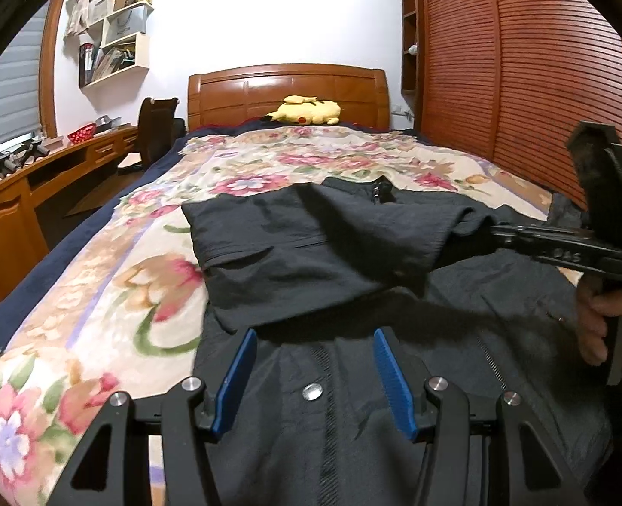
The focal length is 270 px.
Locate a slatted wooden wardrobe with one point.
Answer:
[525, 86]

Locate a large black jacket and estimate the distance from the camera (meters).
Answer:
[362, 430], 0.144 meters

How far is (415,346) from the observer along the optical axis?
207mm

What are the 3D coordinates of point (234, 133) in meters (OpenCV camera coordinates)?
(-0.464, -0.721, 1.436)

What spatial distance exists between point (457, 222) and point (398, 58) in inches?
84.59

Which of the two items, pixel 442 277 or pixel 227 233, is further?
pixel 442 277

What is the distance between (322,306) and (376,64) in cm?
209.0

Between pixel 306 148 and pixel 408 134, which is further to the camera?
pixel 408 134

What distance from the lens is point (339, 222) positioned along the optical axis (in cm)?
22.0

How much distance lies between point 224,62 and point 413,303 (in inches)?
78.31

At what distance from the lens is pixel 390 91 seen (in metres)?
1.731

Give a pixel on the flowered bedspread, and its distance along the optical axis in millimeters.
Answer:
(105,323), 250 millimeters

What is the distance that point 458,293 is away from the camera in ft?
0.892

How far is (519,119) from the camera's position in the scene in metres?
0.720

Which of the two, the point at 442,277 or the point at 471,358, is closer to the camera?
the point at 471,358

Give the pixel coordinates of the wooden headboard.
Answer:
(285, 90)

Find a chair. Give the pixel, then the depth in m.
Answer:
(156, 129), 1.060 m

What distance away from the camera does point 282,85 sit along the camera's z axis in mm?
1550

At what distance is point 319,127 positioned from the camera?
1.484 metres

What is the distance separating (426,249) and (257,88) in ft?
5.990

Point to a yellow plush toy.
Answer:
(306, 110)

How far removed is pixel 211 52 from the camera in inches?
54.54

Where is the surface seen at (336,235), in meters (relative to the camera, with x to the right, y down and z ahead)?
(0.022, -0.015, 0.228)
